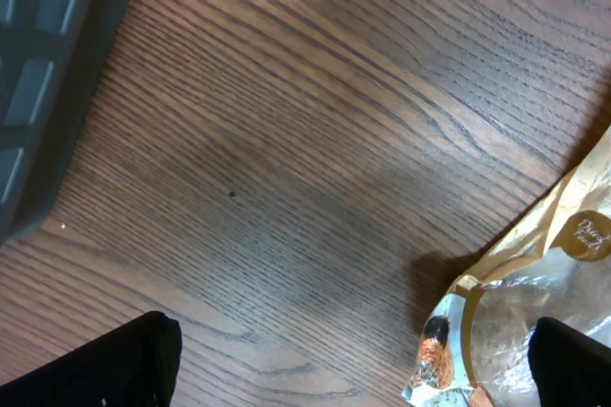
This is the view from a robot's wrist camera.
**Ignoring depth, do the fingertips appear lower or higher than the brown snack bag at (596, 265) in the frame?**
lower

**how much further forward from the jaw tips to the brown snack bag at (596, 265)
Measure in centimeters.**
6.2cm

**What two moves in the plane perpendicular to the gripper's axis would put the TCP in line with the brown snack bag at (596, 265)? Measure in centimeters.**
right: 10.9cm; down: 2.2cm

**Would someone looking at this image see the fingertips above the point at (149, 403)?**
yes

